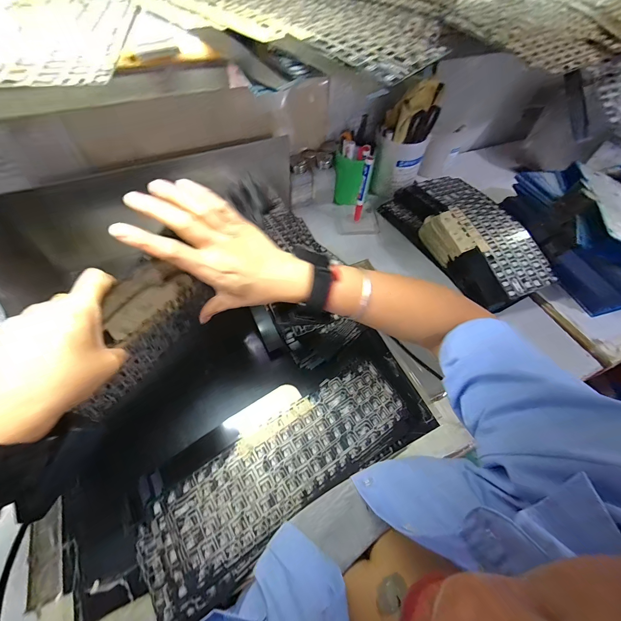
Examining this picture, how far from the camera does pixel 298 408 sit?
40.8 cm

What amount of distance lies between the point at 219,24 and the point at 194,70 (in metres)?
0.045

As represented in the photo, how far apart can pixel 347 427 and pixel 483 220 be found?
1.532ft

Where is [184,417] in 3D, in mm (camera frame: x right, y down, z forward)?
(-182, 155, 421)

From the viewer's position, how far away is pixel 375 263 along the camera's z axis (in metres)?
0.617

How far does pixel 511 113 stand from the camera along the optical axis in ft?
2.753

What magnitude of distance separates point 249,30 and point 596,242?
0.622m

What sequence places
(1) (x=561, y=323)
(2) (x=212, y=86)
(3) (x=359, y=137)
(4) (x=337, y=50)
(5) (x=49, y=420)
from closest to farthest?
(5) (x=49, y=420)
(4) (x=337, y=50)
(2) (x=212, y=86)
(1) (x=561, y=323)
(3) (x=359, y=137)

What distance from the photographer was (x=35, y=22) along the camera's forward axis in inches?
9.46

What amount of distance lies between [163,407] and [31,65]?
37.4cm

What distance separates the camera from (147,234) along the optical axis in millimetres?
244

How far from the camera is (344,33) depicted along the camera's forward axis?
0.263 metres

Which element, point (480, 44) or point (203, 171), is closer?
point (480, 44)

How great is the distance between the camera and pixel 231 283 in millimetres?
287

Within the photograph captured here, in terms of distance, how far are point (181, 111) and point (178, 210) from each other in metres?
0.375

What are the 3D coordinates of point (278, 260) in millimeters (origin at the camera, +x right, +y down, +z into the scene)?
(-33, -51, 300)

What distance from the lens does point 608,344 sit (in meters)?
0.513

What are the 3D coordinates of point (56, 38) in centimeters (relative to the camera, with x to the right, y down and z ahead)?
(-19.6, -20.9, 22.3)

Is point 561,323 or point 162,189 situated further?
point 561,323

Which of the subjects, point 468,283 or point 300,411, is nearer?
point 300,411

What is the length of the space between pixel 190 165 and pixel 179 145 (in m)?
0.035

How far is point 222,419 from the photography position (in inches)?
17.23

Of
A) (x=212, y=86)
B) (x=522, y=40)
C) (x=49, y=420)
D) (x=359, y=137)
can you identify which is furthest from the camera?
(x=359, y=137)
